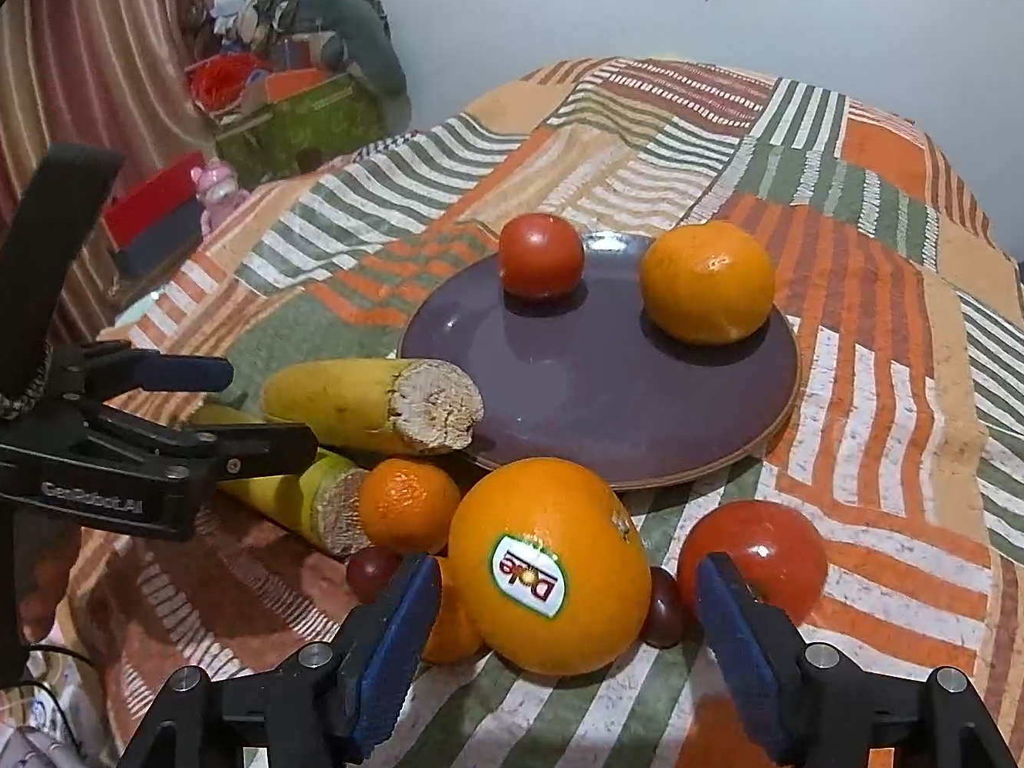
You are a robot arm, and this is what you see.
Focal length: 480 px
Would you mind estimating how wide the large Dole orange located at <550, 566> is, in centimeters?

about 4.8 centimeters

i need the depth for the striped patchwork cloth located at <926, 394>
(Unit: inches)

about 8.0 inches

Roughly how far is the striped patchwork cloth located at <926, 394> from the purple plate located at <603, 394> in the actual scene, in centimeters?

about 17.9 centimeters

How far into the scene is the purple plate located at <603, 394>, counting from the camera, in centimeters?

about 21.2 centimeters

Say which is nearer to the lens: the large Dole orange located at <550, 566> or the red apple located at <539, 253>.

the large Dole orange

